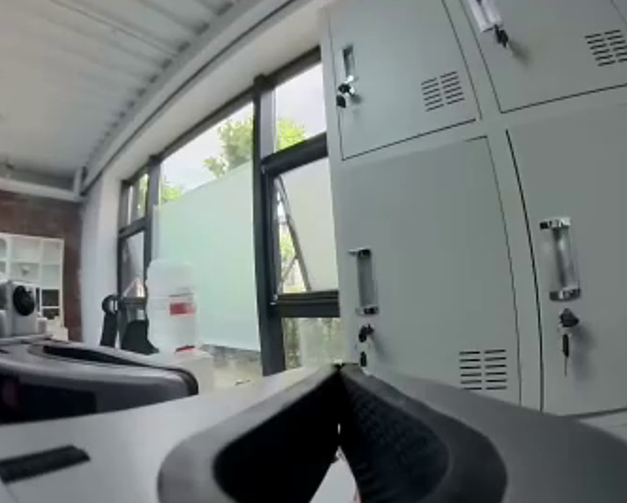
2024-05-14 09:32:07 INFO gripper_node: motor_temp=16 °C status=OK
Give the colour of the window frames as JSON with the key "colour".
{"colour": "black"}
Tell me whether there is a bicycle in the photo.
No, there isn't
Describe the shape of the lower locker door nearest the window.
Roughly rectangular
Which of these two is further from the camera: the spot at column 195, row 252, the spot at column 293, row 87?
The spot at column 195, row 252
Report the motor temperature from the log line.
The motor temperature is 16 °C.
